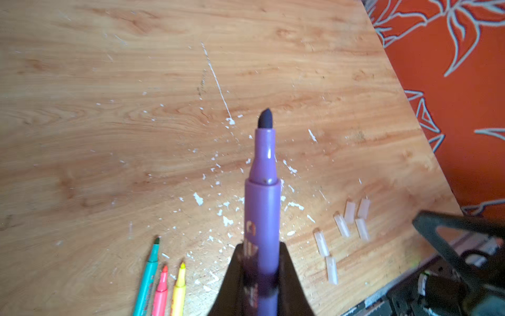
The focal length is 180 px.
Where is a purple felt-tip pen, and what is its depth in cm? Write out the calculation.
Location: (262, 207)
Opposite edges: (244, 211), (280, 212)
Size in the image = sqrt((280 - 244)**2 + (212 - 211)**2) = 36 px
True size ~ 1.4 cm
Distance = focal length * true size / size in the image = 180 * 1.4 / 36 = 7.0 cm
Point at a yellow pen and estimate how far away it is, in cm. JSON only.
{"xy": [179, 289], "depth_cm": 22.9}
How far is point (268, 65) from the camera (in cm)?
39.7
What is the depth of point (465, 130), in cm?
48.6
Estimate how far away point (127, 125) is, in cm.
27.6
